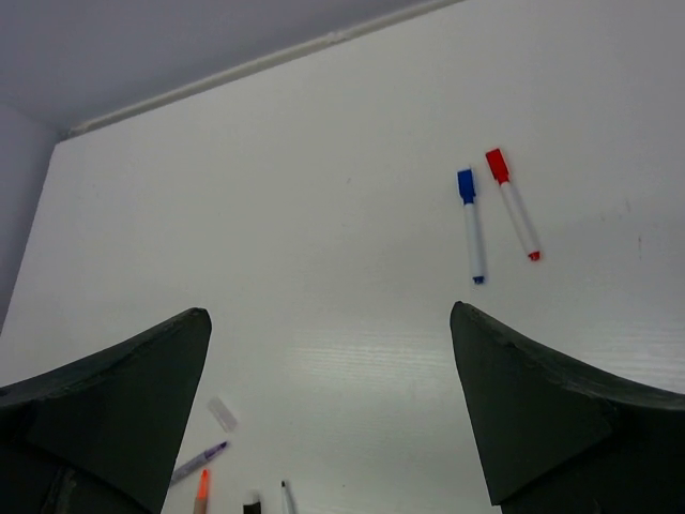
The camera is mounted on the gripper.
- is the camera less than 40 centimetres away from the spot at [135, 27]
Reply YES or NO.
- NO.
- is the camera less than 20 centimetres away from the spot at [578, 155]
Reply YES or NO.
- NO.
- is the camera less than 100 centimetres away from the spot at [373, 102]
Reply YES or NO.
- YES.
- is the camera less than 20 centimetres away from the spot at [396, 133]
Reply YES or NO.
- NO.
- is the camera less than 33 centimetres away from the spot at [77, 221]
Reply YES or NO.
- NO.
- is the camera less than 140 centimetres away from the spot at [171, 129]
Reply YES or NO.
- YES.
